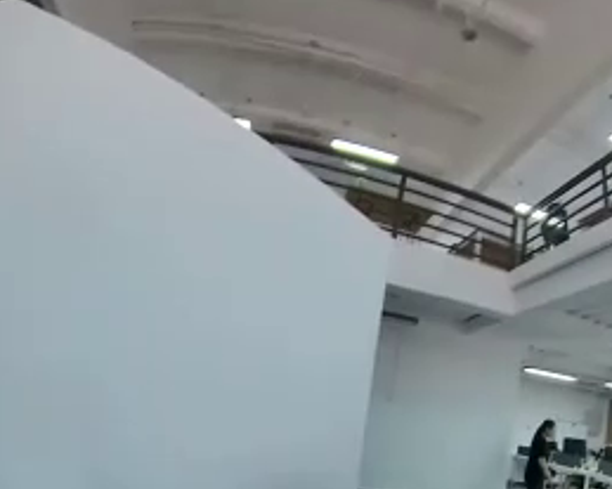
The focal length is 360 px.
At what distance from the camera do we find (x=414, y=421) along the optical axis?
12.269ft

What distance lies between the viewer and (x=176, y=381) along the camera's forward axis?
1.501 metres

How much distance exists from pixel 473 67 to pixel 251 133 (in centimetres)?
415.8

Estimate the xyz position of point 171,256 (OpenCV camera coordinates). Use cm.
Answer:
(-61.1, 3.2, 172.5)

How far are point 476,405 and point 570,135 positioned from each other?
171.29 inches

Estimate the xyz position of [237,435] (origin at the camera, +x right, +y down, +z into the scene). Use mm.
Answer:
(-333, 780, 1414)

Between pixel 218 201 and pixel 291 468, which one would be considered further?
pixel 218 201

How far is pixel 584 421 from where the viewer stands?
4199mm

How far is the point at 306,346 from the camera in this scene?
1.584 meters

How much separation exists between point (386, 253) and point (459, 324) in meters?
2.974

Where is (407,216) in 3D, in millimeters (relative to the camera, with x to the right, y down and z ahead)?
(1101, -352, 4050)

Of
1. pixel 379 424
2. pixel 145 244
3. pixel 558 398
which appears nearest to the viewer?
pixel 145 244

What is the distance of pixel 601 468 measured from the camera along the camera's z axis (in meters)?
3.500

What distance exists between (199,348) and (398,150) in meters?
5.755

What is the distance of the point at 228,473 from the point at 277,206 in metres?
1.240

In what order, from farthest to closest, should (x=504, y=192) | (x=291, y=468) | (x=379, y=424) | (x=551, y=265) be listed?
(x=504, y=192) → (x=379, y=424) → (x=551, y=265) → (x=291, y=468)

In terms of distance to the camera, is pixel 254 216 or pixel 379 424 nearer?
pixel 254 216

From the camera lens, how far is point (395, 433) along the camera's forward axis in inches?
145.63

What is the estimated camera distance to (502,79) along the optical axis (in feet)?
15.443

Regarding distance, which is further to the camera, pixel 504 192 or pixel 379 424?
pixel 504 192

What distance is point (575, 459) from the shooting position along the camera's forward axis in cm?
372.4

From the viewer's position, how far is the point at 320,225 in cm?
181.8

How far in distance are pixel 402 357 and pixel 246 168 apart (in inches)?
120.44
